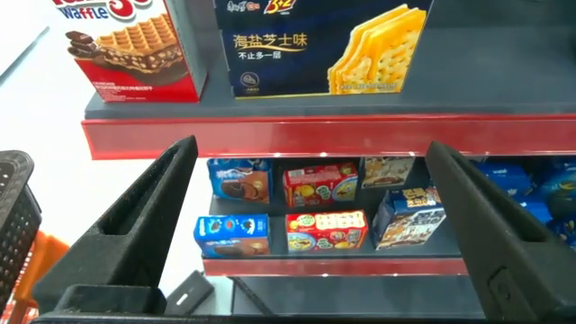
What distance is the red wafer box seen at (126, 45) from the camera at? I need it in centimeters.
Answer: Maybe 22.8 cm.
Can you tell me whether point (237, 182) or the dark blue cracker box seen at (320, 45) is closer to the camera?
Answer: The nearer one is the dark blue cracker box seen at (320, 45).
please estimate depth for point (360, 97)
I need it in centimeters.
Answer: Point (360, 97) sits about 26.7 cm away.
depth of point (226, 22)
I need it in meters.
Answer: Around 0.218 m.
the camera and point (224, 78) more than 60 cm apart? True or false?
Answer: false
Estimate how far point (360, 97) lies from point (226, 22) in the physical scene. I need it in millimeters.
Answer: 129 mm
